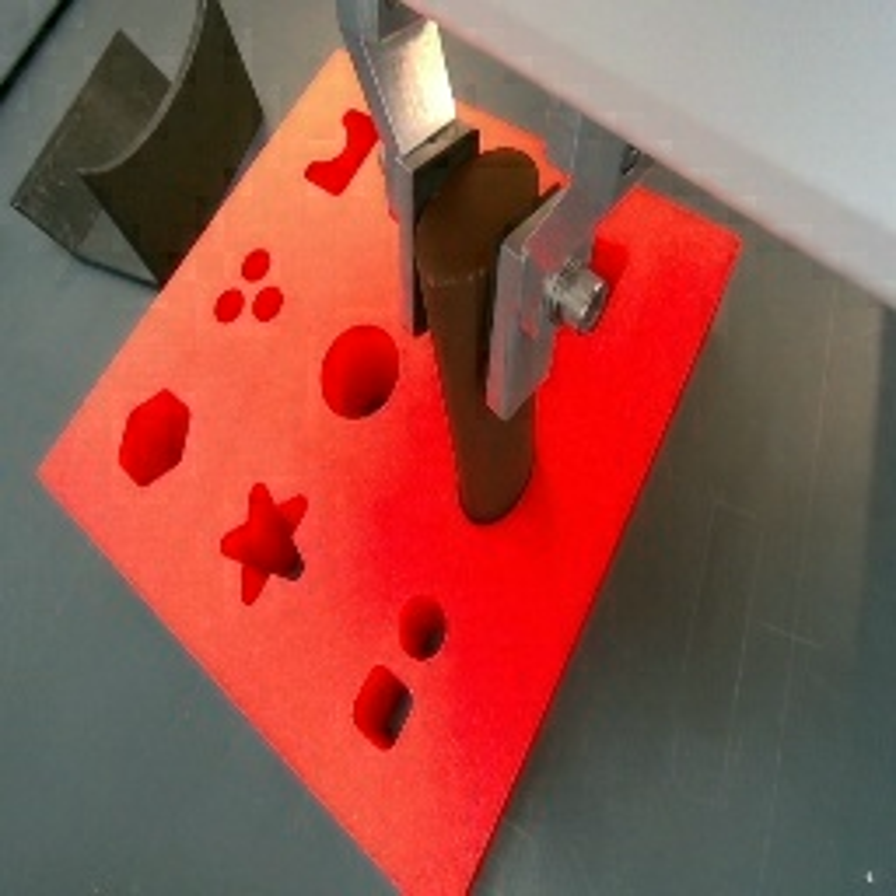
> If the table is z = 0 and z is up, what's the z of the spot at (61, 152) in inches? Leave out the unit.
1.2
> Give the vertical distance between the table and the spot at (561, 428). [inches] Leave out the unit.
1.9
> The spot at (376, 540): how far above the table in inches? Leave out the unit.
1.9
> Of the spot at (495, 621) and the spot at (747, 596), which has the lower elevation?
spot at (747, 596)
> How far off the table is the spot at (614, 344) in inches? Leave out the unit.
1.9
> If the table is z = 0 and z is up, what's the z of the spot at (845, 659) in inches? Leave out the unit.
0.0
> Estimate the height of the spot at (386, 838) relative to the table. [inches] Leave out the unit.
1.9
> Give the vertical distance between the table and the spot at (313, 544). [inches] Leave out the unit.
1.9
